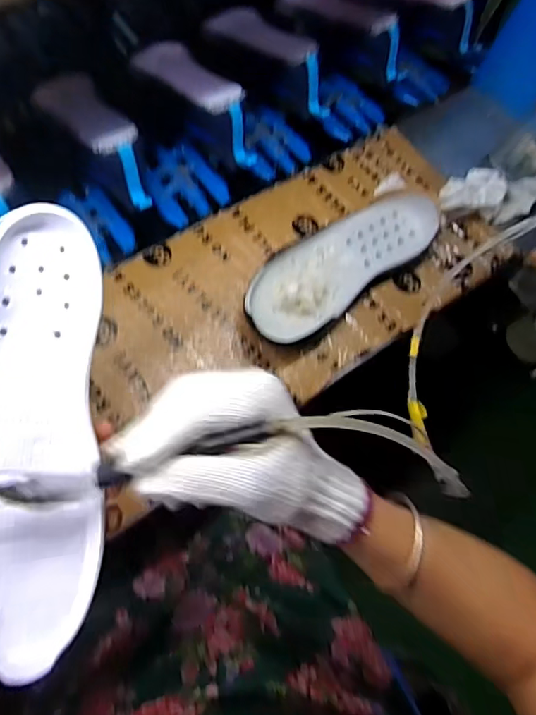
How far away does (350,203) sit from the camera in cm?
63.8

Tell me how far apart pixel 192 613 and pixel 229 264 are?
341 mm

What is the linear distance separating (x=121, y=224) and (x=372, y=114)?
416mm

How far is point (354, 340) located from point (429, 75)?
20.24 inches

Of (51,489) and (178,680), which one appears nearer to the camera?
(51,489)

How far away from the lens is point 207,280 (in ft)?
1.90

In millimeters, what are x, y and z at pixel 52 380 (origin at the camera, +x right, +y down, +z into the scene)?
(-147, 11, 353)

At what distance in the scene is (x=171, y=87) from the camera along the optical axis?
1.977ft

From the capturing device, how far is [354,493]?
0.35 meters

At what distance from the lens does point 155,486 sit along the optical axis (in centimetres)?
30.1

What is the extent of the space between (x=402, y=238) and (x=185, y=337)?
0.28 metres

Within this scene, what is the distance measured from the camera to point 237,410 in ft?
1.02

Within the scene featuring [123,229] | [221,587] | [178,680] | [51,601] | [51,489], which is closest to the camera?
[51,489]

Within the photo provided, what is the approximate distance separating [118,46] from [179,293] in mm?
524

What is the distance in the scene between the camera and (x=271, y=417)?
31.8 cm

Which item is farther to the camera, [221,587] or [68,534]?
[221,587]

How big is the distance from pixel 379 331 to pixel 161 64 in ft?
1.49

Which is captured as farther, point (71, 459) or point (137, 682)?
point (137, 682)

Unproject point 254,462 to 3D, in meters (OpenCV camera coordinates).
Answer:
(-0.009, 0.054, 0.315)

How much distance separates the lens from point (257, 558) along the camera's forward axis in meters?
0.60

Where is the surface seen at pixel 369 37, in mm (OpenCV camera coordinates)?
(145, -459, 675)

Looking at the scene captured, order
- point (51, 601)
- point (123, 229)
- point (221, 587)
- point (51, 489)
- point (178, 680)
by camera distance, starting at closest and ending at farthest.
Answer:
point (51, 489), point (51, 601), point (178, 680), point (221, 587), point (123, 229)

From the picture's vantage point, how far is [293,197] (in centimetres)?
62.8
